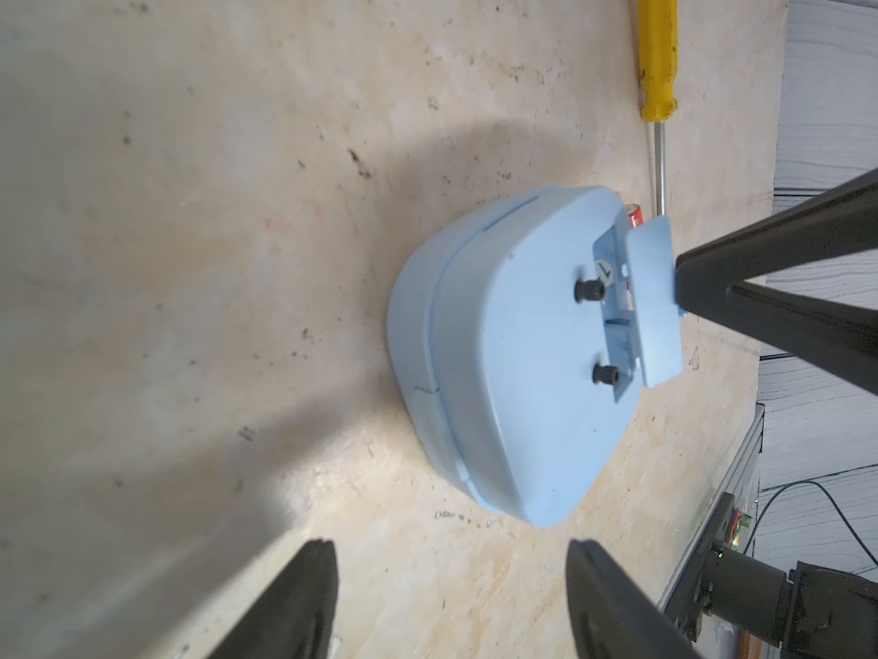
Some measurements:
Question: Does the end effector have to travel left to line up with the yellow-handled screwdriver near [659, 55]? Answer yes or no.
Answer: No

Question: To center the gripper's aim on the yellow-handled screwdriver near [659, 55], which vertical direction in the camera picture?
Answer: Up

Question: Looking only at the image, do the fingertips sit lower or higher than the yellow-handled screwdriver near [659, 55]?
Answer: Lower

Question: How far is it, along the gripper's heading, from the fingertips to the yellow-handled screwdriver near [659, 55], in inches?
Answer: Around 6.7 in

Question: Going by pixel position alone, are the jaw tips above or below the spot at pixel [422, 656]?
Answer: Above

